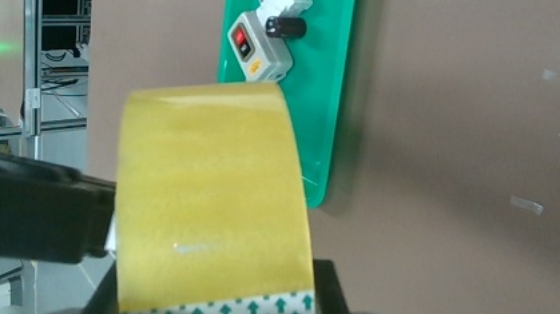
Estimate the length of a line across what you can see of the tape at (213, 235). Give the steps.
Actual size ≈ 4.7 cm
Edge pixels: (118, 256), (308, 245)
Size in pixels = √((308 − 118)² + (256 − 245)²) = 190 px
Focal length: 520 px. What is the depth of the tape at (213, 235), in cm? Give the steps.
Depth = focal length × actual size ÷ size in pixels = 520 × 4.7 ÷ 190 = 12.9 cm
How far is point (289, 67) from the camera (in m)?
0.739
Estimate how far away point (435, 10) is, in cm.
56.6
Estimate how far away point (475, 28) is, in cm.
53.1
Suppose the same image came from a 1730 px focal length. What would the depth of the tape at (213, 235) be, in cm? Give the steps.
Depth = focal length × actual size ÷ size in pixels = 1730 × 4.7 ÷ 190 = 42.8 cm
